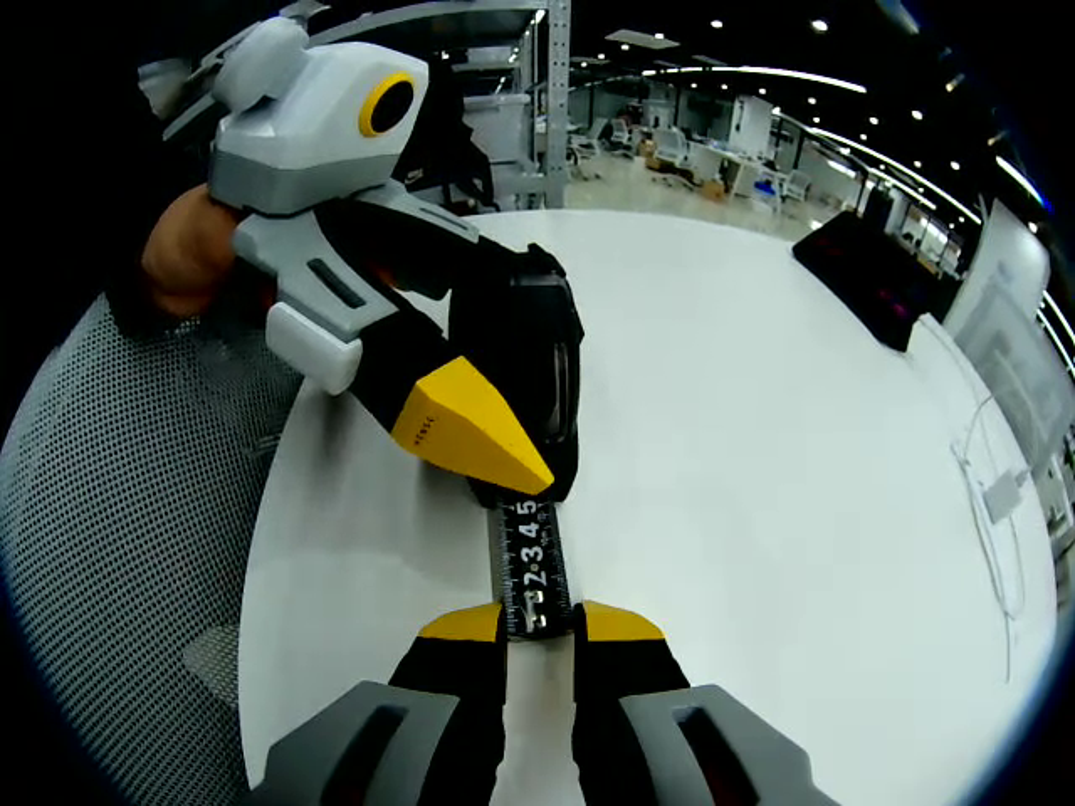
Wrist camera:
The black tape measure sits 5.2 inches from the camera.
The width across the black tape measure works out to 1.1 inches.
